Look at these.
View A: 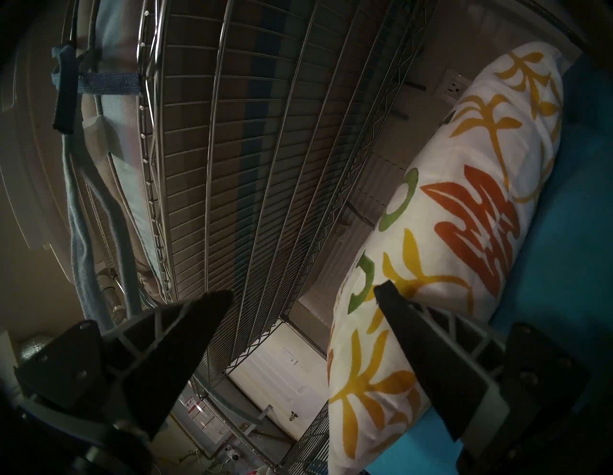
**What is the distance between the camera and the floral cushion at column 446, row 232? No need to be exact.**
0.12 metres.

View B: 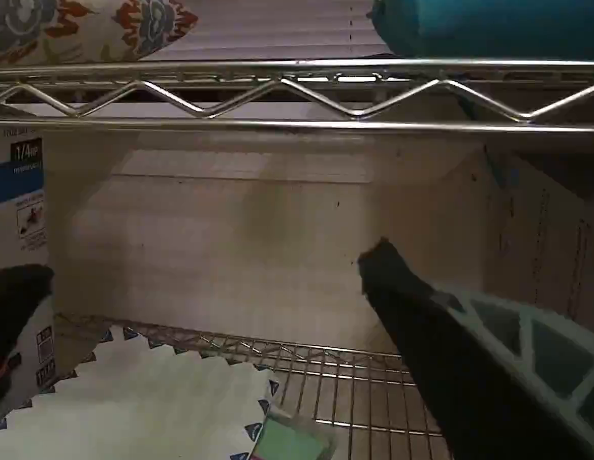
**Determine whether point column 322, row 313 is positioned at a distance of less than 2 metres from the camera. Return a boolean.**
True

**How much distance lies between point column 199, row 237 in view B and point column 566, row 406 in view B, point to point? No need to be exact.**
0.74 metres.

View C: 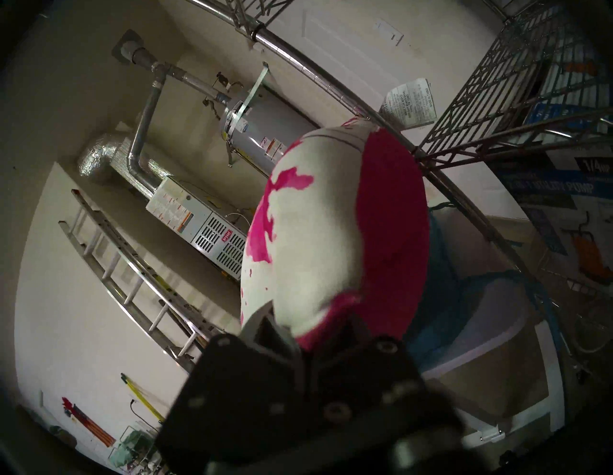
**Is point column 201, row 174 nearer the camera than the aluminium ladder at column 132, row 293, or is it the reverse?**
The aluminium ladder at column 132, row 293.

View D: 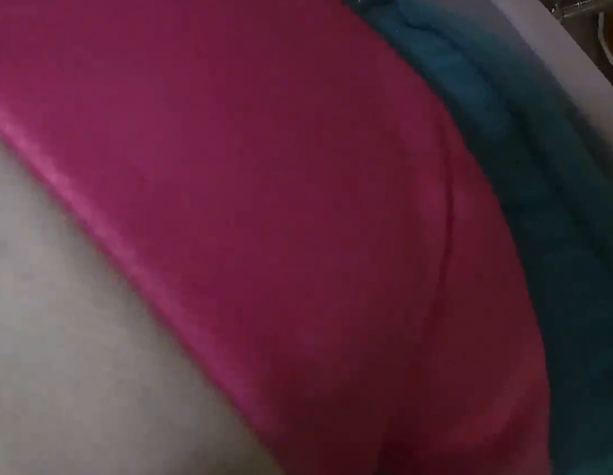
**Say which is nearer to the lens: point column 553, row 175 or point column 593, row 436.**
Point column 593, row 436.

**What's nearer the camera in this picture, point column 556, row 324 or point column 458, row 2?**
Point column 556, row 324.

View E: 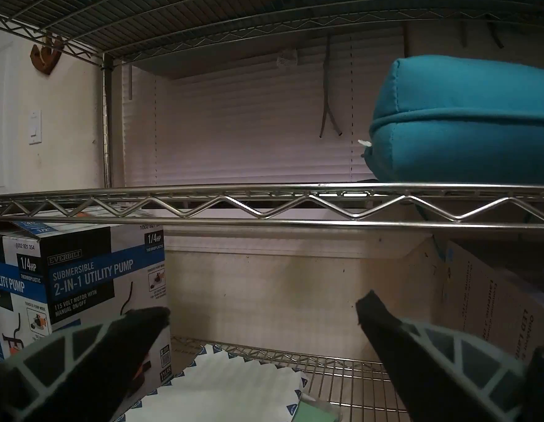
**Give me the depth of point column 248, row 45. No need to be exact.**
0.72 metres.

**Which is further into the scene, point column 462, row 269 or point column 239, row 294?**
Point column 239, row 294.

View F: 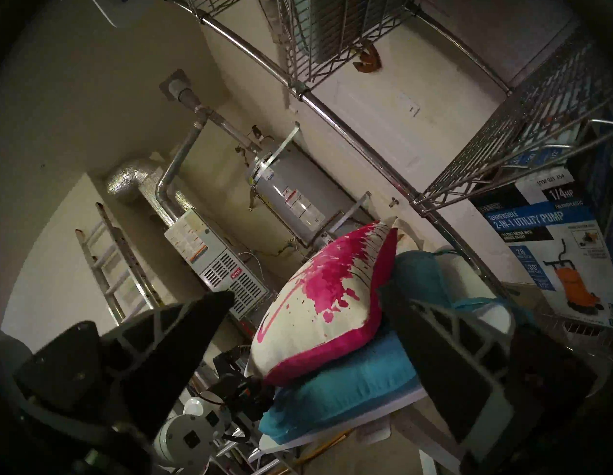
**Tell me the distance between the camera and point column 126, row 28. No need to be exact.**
1.33 metres.

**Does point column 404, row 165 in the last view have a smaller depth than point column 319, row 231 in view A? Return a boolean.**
False

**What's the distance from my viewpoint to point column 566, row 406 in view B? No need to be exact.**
0.07 metres.

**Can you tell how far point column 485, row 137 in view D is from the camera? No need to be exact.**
0.19 metres.

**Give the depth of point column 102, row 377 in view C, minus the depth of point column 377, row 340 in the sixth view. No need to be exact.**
1.57 metres.

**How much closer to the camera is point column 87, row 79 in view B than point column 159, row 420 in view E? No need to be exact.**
0.19 metres.

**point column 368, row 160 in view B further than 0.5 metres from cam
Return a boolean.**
True

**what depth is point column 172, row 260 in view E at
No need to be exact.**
0.85 metres.

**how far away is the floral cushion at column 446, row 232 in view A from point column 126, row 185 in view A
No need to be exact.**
0.28 metres.

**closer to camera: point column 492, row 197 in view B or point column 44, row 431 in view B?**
Point column 44, row 431 in view B.

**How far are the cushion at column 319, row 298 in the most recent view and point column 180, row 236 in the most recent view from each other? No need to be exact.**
2.00 metres.

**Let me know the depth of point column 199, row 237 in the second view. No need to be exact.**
0.78 metres.

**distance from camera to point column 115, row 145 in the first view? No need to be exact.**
0.18 metres.

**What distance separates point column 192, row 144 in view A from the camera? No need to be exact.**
0.19 metres.

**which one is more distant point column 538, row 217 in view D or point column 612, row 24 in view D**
Point column 612, row 24 in view D.

